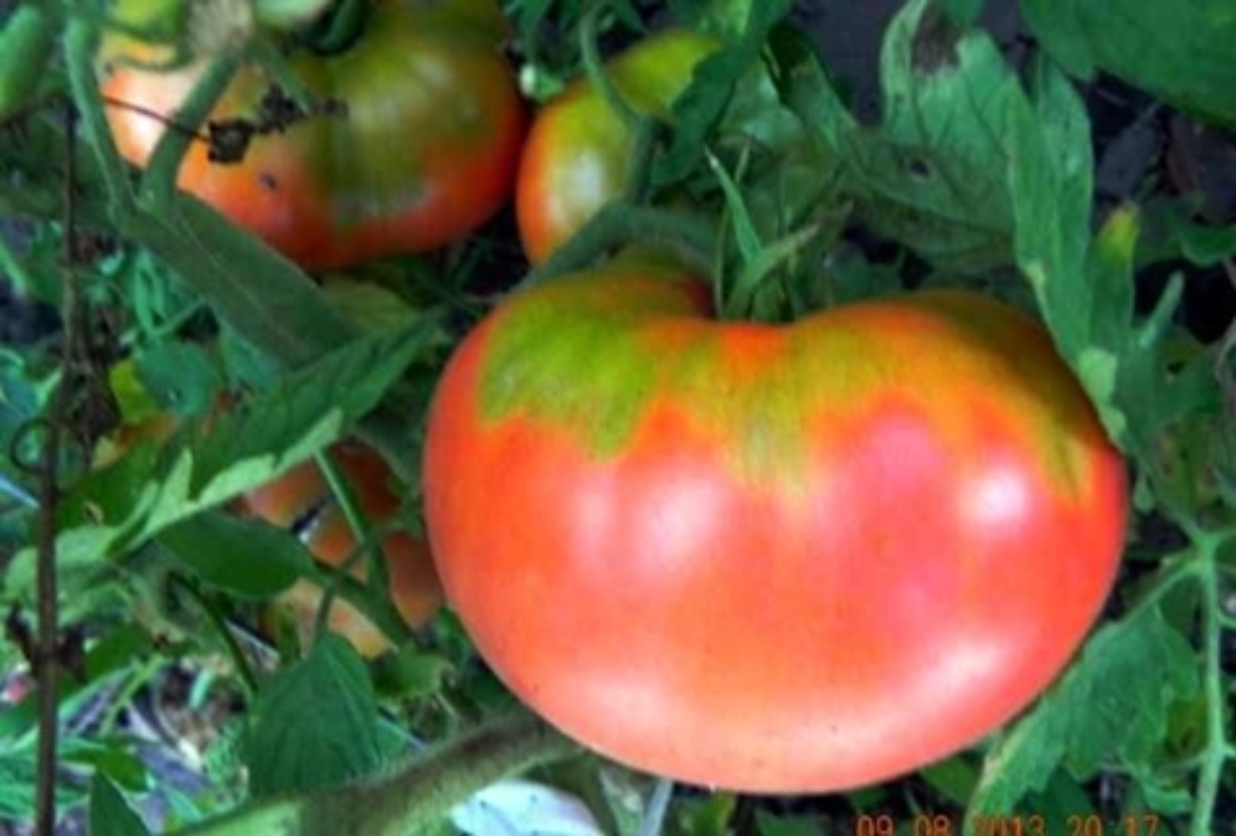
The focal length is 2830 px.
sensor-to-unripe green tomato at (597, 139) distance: 62cm.
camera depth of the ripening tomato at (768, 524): 44cm.
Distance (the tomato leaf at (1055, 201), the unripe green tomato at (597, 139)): 20cm.
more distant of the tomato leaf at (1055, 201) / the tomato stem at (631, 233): The tomato stem.
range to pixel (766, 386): 44cm.
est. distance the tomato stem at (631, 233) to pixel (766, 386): 10cm.
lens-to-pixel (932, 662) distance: 45cm.
